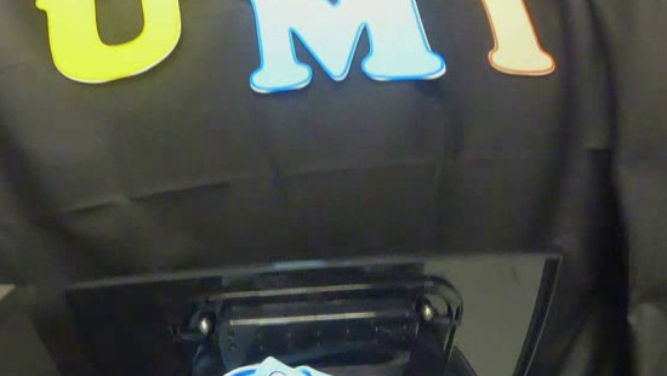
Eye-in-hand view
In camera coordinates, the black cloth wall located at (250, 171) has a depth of 74.7 cm.
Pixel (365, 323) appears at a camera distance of 26.5 cm.
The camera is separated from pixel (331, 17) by 70.3 cm.
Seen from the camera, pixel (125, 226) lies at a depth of 73.2 cm.
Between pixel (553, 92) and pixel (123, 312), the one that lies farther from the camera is pixel (553, 92).
